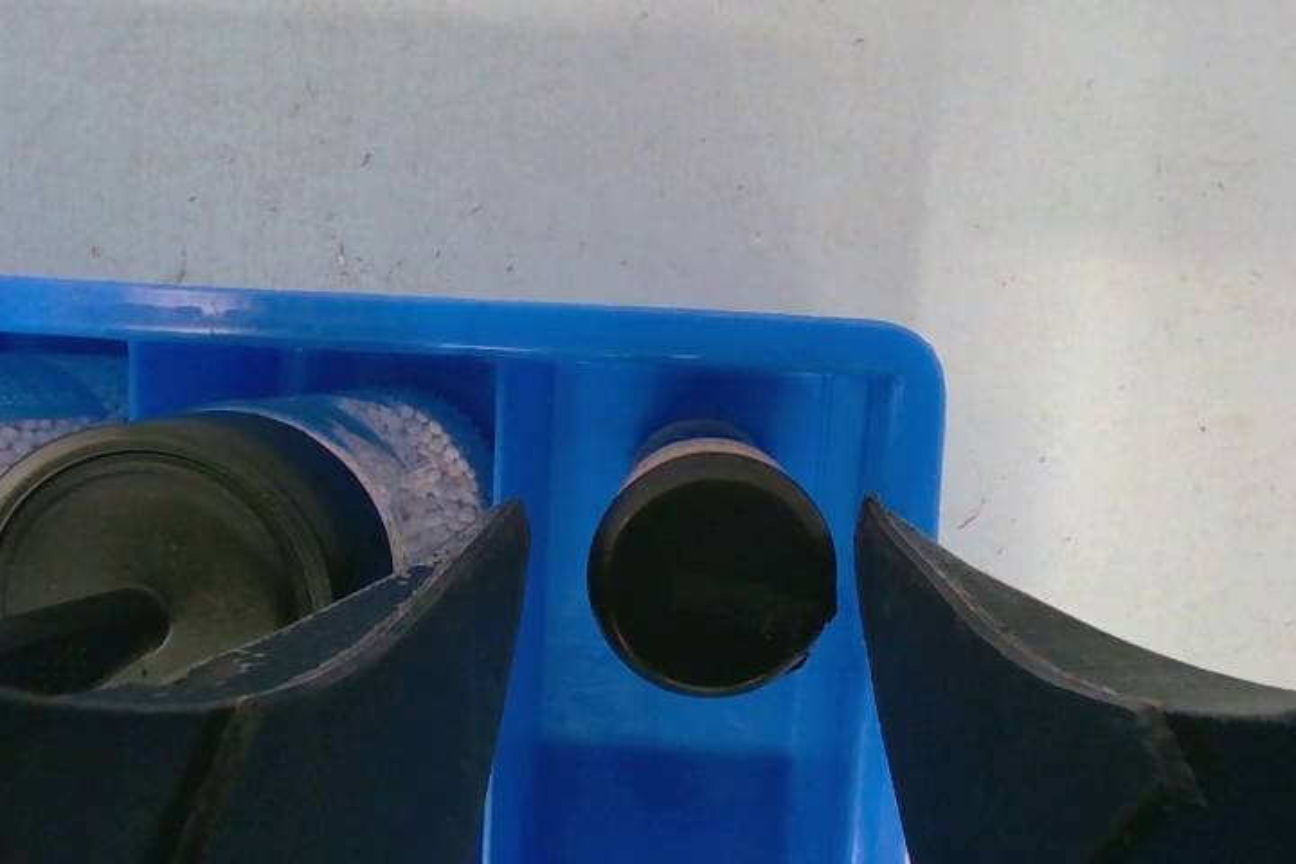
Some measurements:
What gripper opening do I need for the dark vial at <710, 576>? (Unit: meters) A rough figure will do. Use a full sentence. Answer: The width across the dark vial at <710, 576> works out to 0.04 meters.
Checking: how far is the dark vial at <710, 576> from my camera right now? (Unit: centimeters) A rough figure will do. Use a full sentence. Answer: From where the picture was taken, the dark vial at <710, 576> is about 12 centimeters away.
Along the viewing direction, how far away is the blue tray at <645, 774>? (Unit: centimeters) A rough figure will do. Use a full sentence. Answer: The camera is separated from the blue tray at <645, 774> by 24 centimeters.
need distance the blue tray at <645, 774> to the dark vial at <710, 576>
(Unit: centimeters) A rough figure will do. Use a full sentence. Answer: The Euclidean distance from the blue tray at <645, 774> to the dark vial at <710, 576> measures 14 centimeters.
